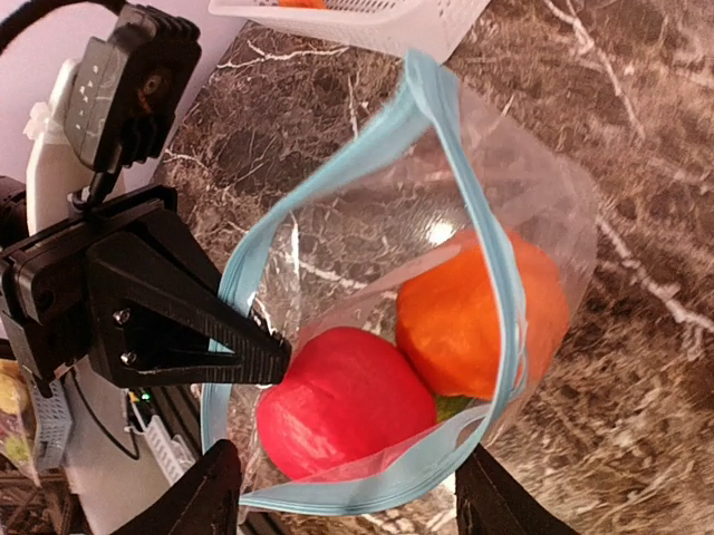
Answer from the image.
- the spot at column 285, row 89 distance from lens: 41.5 centimeters
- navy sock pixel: Navy sock not found
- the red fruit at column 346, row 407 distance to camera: 13.6 centimeters
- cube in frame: N
